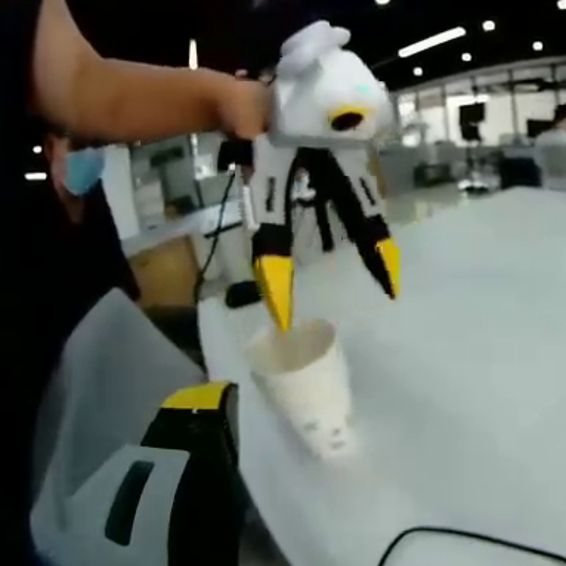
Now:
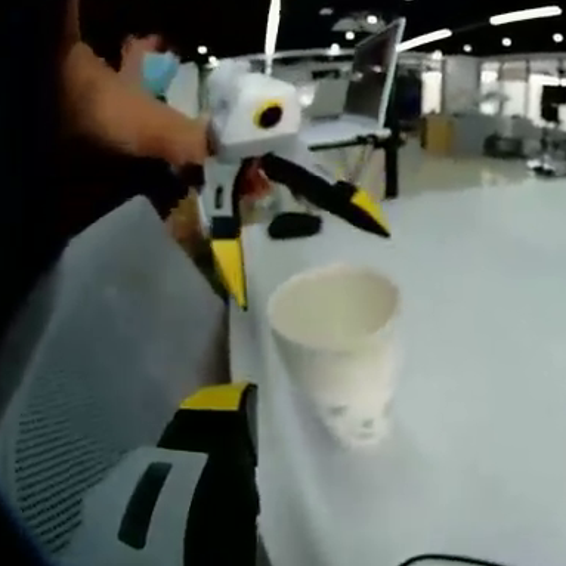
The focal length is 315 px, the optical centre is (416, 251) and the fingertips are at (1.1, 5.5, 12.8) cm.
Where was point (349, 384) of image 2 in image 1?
[318, 404]
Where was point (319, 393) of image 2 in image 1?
[294, 415]
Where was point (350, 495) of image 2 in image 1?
[334, 491]
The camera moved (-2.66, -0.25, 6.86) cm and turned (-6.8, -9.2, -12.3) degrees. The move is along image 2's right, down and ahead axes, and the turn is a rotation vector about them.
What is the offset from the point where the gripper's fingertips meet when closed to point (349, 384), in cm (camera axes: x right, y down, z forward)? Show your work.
Same point in image 1: (318, 404)
Lens distortion: too large to triangulate
Estimated depth ≈ 14.2 cm
Right of the camera ≈ -3.3 cm
Down from the camera ≈ 6.6 cm
Offset = (right, down, depth) − fingertips = (-3.3, 6.6, 14.2) − (1.1, 5.5, 12.8) = (-4.4, 1.1, 1.4) cm
Between the fingers? maybe
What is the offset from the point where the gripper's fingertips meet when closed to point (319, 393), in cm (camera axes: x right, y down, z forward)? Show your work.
Same point in image 1: (294, 415)
Lens distortion: too large to triangulate
Estimated depth ≈ 14.4 cm
Right of the camera ≈ -4.9 cm
Down from the camera ≈ 7.3 cm
Offset = (right, down, depth) − fingertips = (-4.9, 7.3, 14.4) − (1.1, 5.5, 12.8) = (-6.0, 1.8, 1.6) cm
Between the fingers? no
